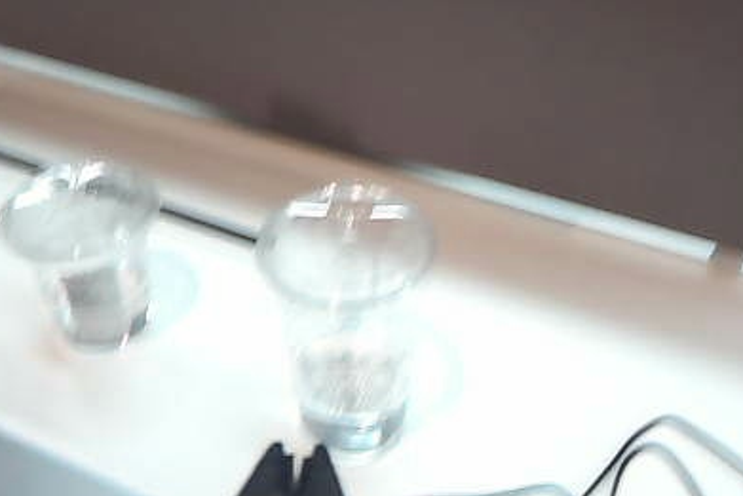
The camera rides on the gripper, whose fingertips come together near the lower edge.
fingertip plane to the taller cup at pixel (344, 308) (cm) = 25.8
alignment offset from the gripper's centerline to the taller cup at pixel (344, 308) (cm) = left by 1.5 / down by 20.9
